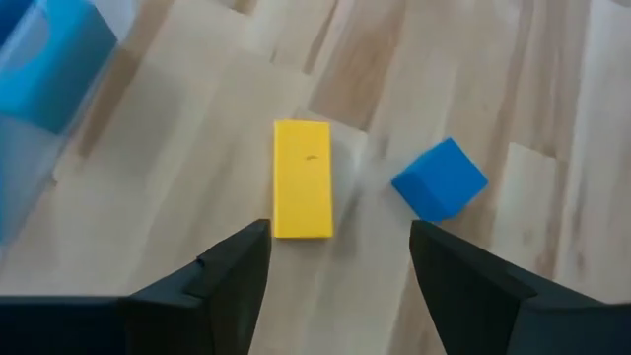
(1) Which way should the wrist shift in the image, right or left, to go from hovering above the yellow bar to hovering above the blue cube at <441, 177>?
Solution: Right
(2) If the gripper swept sideways toward the blue cube at <441, 177>, which of its sides, right or left, would the gripper reach last, as seen from the camera?
Solution: Right
